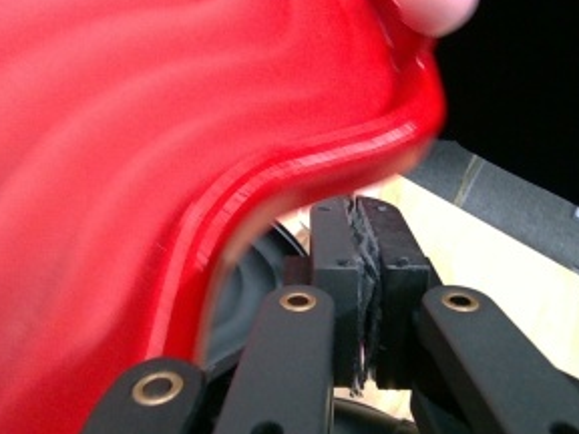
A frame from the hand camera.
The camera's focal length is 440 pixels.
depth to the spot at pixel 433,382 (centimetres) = 7.2
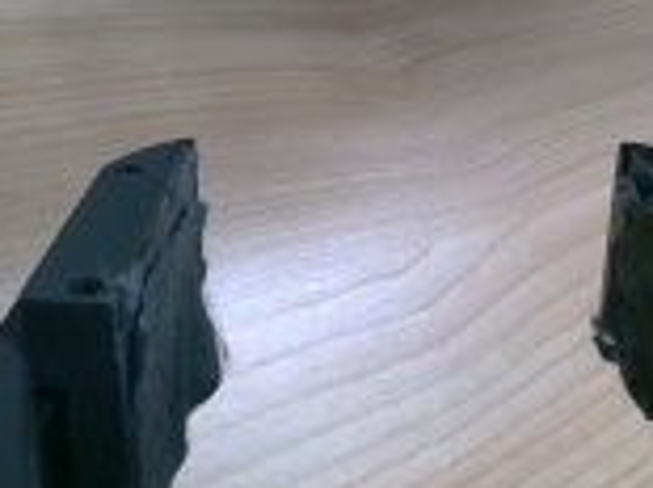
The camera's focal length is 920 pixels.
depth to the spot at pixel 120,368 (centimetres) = 7.6
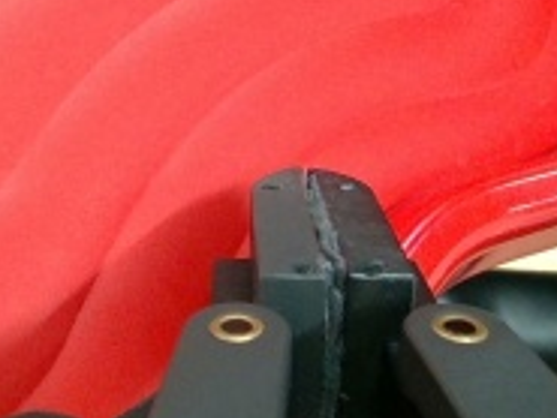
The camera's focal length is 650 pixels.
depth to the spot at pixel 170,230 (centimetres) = 11.4
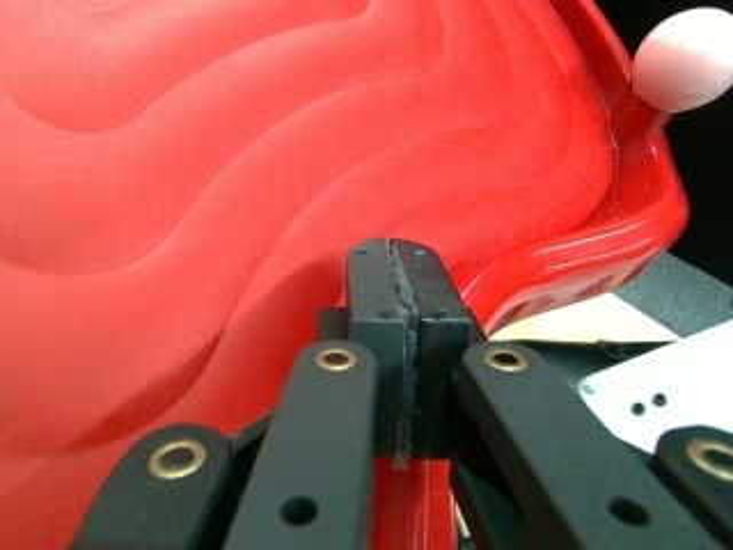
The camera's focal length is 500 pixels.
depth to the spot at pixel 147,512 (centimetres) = 4.9
